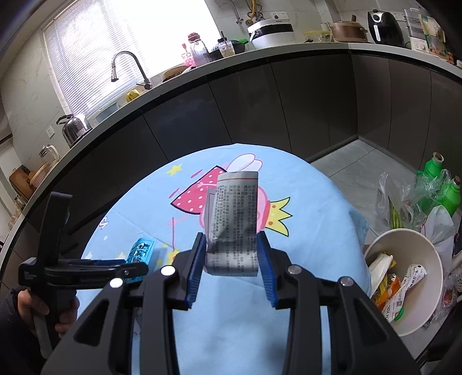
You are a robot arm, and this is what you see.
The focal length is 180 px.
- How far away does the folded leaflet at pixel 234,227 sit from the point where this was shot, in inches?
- 4.6 inches
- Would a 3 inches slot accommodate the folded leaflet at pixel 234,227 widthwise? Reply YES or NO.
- YES
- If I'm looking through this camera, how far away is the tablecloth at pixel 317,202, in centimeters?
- 22.2 centimeters
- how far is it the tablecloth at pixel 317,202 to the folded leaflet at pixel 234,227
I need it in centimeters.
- 15.6 centimeters
